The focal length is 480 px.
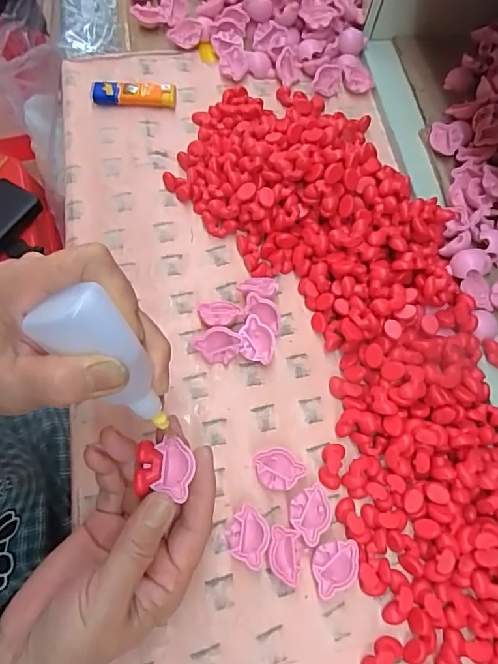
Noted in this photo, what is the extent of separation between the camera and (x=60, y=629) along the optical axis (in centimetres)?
24.4

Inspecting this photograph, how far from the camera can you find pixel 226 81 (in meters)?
0.49

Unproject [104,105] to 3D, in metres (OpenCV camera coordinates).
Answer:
(-0.141, -0.221, 0.473)

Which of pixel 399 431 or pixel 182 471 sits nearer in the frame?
pixel 182 471

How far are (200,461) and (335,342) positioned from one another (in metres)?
0.15

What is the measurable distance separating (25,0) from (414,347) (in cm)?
80.0

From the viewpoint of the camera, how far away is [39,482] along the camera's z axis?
333 mm

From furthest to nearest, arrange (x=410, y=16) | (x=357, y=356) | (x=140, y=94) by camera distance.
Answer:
(x=410, y=16), (x=140, y=94), (x=357, y=356)

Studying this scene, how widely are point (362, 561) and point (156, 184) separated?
34.6 cm

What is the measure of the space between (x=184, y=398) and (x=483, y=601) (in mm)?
243

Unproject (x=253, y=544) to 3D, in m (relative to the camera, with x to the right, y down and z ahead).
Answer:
(0.003, 0.138, 0.314)

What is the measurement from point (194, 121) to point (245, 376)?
0.26 m

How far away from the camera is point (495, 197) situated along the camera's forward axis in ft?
1.38

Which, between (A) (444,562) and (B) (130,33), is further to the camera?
(B) (130,33)

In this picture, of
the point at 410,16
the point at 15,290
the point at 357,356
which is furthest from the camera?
the point at 410,16

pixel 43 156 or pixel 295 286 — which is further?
pixel 43 156

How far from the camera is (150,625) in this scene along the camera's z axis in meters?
0.27

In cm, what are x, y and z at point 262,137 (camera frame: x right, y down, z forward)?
(1.2, -17.0, 42.4)

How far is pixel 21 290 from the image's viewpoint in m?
0.22

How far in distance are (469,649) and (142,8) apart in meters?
0.64

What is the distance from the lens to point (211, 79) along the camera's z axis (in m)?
0.50

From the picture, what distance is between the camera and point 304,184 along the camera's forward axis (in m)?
0.40

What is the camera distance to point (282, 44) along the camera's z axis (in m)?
0.51
